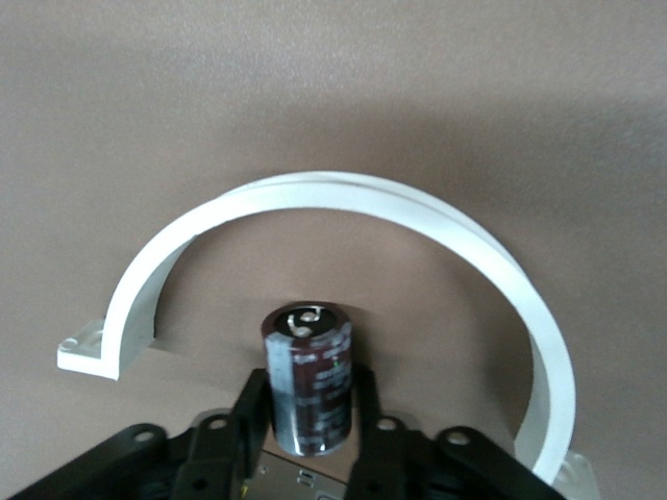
<question>Set the gripper width for the dark cylindrical capacitor: how wide is it?</question>
<answer>2.8 centimetres</answer>
<question>I'd like the real length of the dark cylindrical capacitor, please.</question>
<answer>Probably 5.3 centimetres.</answer>
